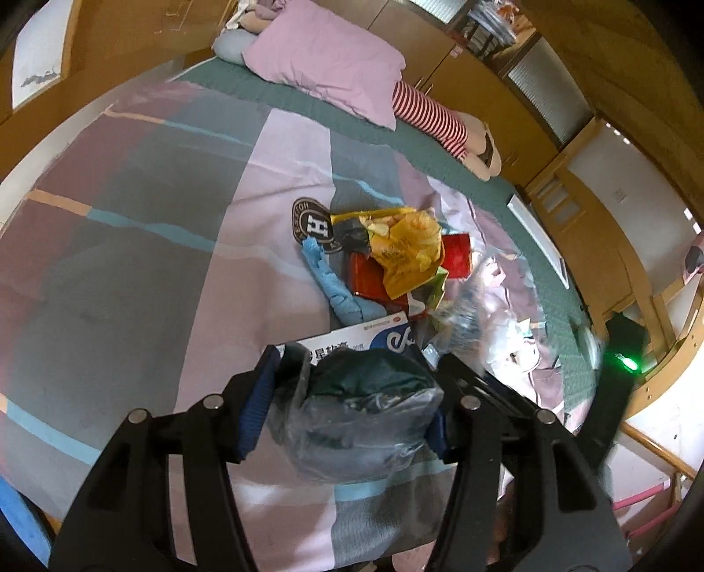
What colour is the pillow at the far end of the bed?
Pale pink
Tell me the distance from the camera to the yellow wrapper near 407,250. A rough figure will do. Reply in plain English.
Approximately 286 mm.
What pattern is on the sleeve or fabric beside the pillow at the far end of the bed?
It has red and white stripes.
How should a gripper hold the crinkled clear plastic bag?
Close on it gently and lift slowly, so the thin plastic doesn't tear or slip.
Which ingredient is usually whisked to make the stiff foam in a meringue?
Egg whites
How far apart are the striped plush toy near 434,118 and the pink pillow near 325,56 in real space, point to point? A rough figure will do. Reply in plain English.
Roughly 508 mm.
